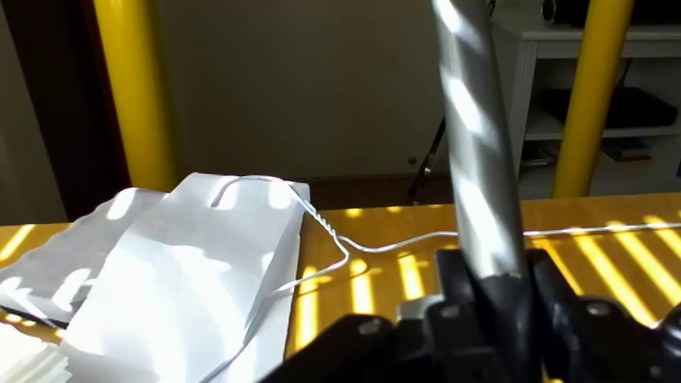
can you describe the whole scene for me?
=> a grey metal rod and black gripper hardware stick up in front of an orange-yellow wooden surface. a white sheet of material and a twisted white wire lie on the surface, with yellow posts behind them. further back there's a plain wall and a white shelf unit with some dark items on it.
Depth reading at the point at (167, 12)? (in centimetres) No need to be exact. Spell it out.
=> One hundred eighty centimetres.
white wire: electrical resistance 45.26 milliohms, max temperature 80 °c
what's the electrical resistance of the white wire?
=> 45.26 milliohms
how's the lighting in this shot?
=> it's high contrast, with bright stripes of sunlight up front and a dim background.
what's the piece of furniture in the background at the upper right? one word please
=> shelf
distance from camera to the point at (478, 129)? (in centimetres) No need to be exact. Spell it out.
=> Fifteen centimetres.
